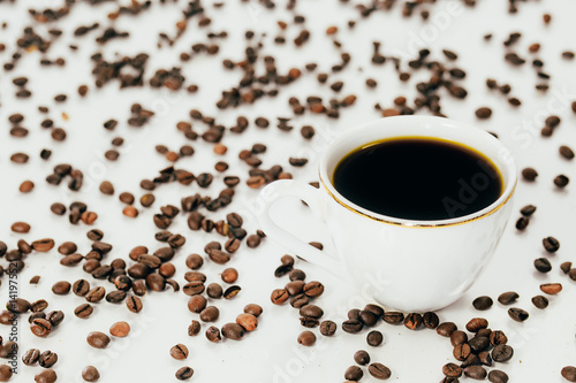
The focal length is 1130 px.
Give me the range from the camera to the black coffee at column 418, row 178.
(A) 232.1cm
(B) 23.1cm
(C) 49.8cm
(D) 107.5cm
C
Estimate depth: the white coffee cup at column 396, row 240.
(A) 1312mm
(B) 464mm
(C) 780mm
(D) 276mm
B
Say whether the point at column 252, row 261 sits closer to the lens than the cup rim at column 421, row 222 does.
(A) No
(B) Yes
A
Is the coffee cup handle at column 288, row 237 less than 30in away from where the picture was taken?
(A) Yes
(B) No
A
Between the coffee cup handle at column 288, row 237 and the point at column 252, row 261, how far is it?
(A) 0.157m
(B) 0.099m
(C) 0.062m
C
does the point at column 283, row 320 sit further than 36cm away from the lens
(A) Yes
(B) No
A
